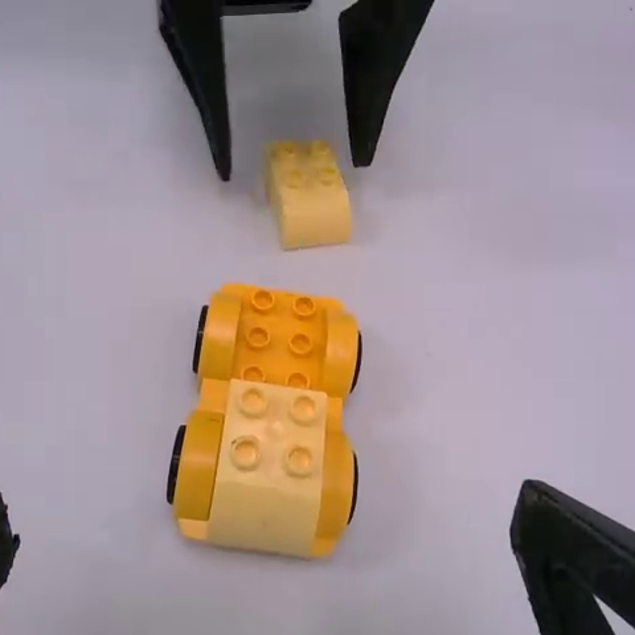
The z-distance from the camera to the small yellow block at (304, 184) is 23.3 centimeters.
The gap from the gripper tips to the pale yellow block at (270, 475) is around 6.0 centimeters.
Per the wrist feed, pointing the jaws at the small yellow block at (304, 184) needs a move up.
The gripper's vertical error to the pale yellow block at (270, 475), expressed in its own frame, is 3.5 centimeters down.
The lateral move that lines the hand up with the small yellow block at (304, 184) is 1.9 centimeters to the right.
